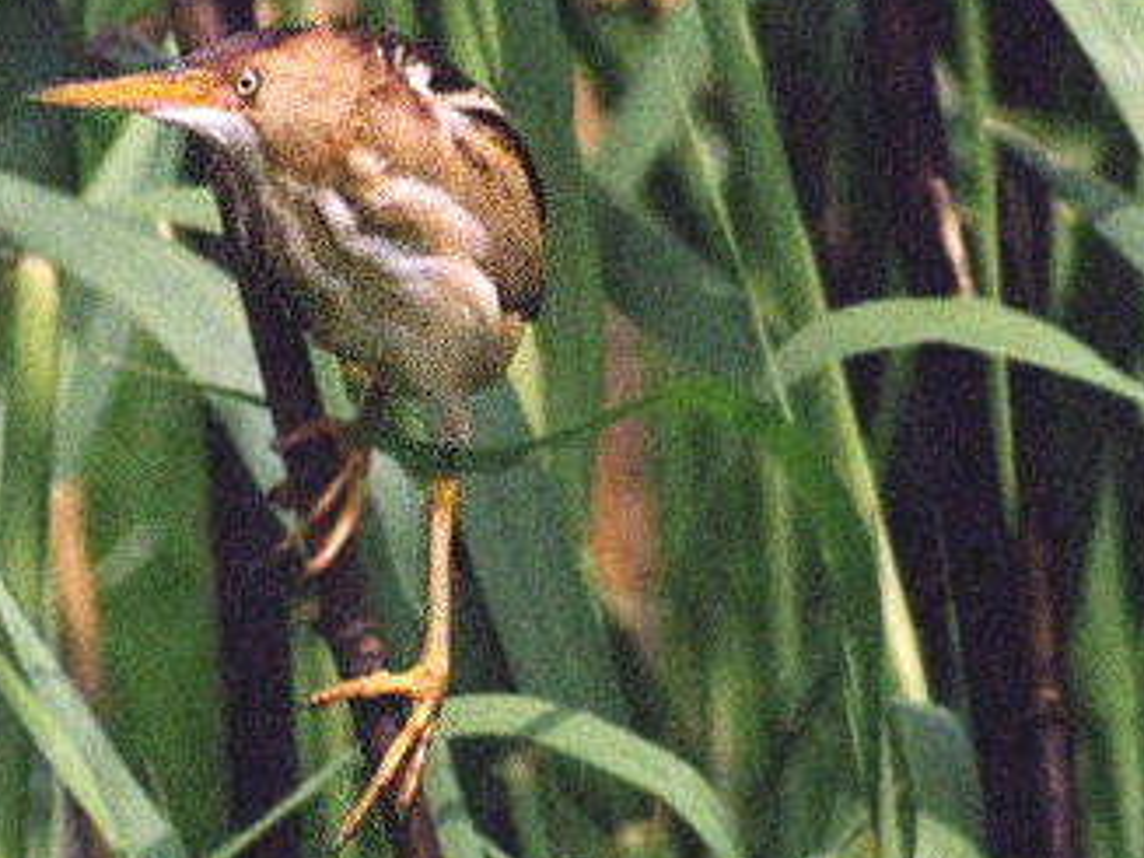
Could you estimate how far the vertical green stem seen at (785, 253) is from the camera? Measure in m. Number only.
1.366
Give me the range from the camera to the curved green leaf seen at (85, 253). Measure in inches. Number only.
50.1
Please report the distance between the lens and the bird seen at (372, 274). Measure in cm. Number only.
125.9
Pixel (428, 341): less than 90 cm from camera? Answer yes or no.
no
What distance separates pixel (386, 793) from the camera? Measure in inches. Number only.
48.1
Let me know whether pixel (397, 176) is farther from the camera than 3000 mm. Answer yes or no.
no
